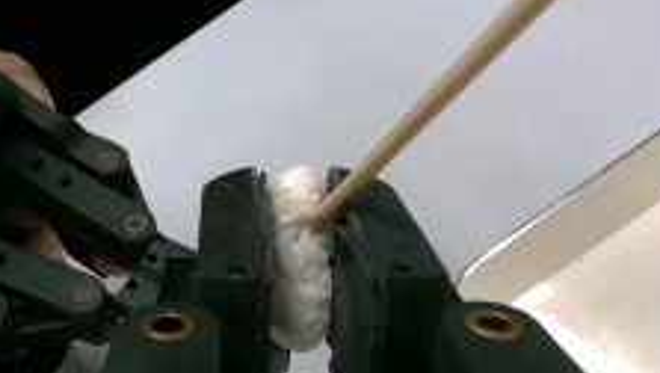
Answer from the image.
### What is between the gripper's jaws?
A soft-looking white lump

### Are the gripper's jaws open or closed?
Closed on an object

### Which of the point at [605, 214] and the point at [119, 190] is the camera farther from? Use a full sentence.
Comparing the point at [605, 214] with the point at [119, 190], the object at greater depth is the point at [605, 214].

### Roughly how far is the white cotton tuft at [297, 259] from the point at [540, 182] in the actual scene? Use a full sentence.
The real-world distance between the white cotton tuft at [297, 259] and the point at [540, 182] is approximately 6.3 inches.

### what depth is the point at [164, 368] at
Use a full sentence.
In camera coordinates, the point at [164, 368] has a depth of 2.3 inches.

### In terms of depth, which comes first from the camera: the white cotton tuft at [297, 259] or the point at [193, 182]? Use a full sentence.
Looking at the white cotton tuft at [297, 259] and the point at [193, 182], what sits nearer the lens is the white cotton tuft at [297, 259].

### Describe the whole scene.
A black gripper holds a lumpy white object between its padded jaws, and a thin wooden stick reaches down to the object from above. Behind them is a pale, flat surface with a dark area at the upper left. A cream-coloured item with a raised edge is partly visible on the right.

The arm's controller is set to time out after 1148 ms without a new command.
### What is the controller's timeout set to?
1148 ms

